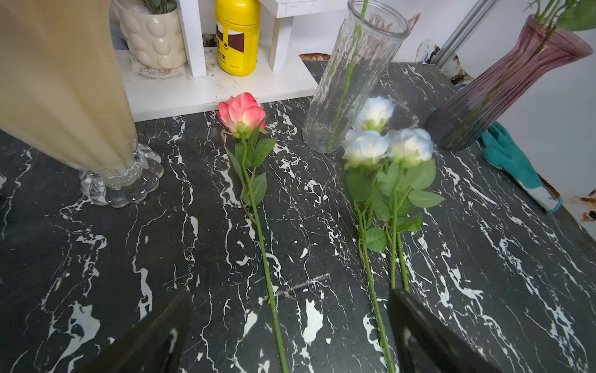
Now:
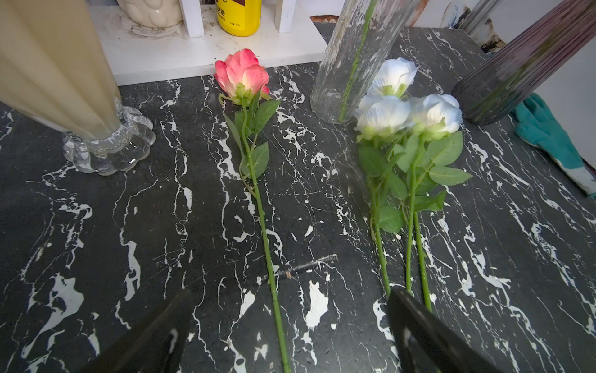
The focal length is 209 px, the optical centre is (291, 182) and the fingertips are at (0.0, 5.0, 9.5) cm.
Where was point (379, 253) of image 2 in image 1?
[367, 271]
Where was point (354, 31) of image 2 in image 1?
[341, 74]
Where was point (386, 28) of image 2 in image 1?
[369, 73]
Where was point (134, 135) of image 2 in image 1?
[145, 169]
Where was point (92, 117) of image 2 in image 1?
[112, 156]
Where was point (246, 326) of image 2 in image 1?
[250, 344]
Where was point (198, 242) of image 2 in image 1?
[204, 267]
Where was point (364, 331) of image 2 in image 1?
[356, 344]
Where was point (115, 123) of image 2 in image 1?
[131, 161]
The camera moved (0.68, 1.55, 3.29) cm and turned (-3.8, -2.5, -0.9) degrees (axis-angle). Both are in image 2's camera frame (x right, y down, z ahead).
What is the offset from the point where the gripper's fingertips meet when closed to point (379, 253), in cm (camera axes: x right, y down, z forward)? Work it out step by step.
Same point in image 1: (367, 271)
Lens distortion: small
Without the rotation = (367, 271) rotated by (3.8, 2.5, 0.9) degrees = (374, 258)
Disparity in x = 374 - 379 = -5 px, too small to triangulate
Estimated depth ≈ 25.5 cm
Right of the camera ≈ 10.7 cm
Down from the camera ≈ 8.1 cm
From the fingertips = (right, down, depth) - fingertips = (10.7, 8.1, 25.5) - (0.0, 5.0, 9.5) = (10.7, 3.1, 16.0) cm
If I closed now, would that point be between the fingertips? no
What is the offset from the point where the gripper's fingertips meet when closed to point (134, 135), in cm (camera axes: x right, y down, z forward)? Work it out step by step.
Same point in image 1: (145, 169)
Lens distortion: small
Without the rotation = (145, 169) rotated by (3.8, 2.5, 0.9) degrees = (158, 153)
Disparity in x = 158 - 134 = 24 px
Pixels from centre = 158 - 291 = -133 px
Depth = (focal length * move right - pixels from centre * move ahead) / disparity = (209 * 0.68 - (-133) * 3.29) / 24 = (142.12 - (-437.57)) / 24 = 579.69 / 24 = 24.2 cm
Right of the camera ≈ -18.2 cm
Down from the camera ≈ -5.1 cm
From the fingertips = (right, down, depth) - fingertips = (-18.2, -5.1, 24.2) - (0.0, 5.0, 9.5) = (-18.2, -10.1, 14.7) cm
If I closed now, would that point be between the fingertips? no
